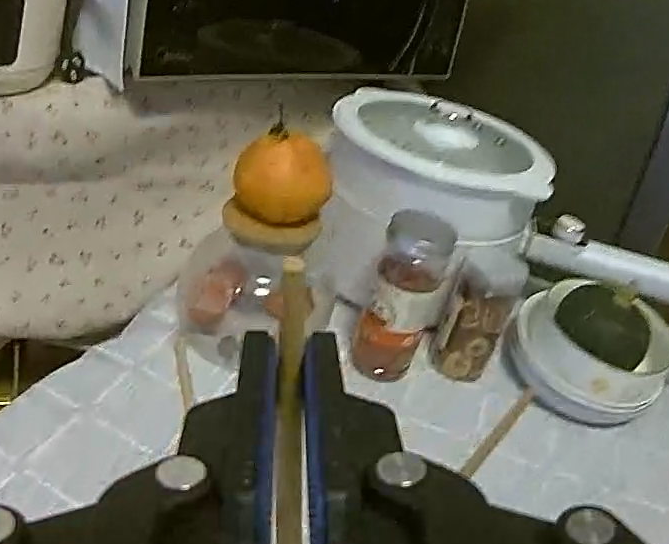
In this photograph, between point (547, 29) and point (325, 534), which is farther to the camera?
point (547, 29)

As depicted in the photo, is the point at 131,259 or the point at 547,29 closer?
the point at 131,259

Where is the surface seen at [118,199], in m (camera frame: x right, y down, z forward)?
(-0.244, -0.079, 0.662)

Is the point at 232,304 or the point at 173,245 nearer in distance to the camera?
the point at 232,304

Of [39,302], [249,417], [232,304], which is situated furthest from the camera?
[39,302]

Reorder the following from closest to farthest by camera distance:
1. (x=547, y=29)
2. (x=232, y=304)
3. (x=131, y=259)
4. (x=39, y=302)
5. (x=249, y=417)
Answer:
(x=249, y=417) < (x=232, y=304) < (x=39, y=302) < (x=131, y=259) < (x=547, y=29)

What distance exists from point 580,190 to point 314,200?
559 mm

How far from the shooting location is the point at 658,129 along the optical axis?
750 mm

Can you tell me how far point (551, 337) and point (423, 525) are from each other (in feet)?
1.674

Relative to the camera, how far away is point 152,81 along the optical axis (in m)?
0.564

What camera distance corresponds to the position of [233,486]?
8.1 centimetres

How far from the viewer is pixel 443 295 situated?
1.858 ft

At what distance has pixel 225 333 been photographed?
0.533 metres

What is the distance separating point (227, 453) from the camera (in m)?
0.088

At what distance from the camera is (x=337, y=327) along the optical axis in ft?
1.962

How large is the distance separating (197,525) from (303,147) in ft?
1.350

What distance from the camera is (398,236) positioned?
48.3 cm

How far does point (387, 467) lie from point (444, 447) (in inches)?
17.11

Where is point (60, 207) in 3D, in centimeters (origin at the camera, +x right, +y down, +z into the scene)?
(-29.8, -6.6, 62.1)

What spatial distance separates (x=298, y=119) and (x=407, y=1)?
0.200 meters

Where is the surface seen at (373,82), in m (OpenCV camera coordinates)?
(0.052, -0.243, 0.766)

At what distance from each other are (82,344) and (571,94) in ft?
2.484

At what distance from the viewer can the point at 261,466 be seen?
0.280 feet
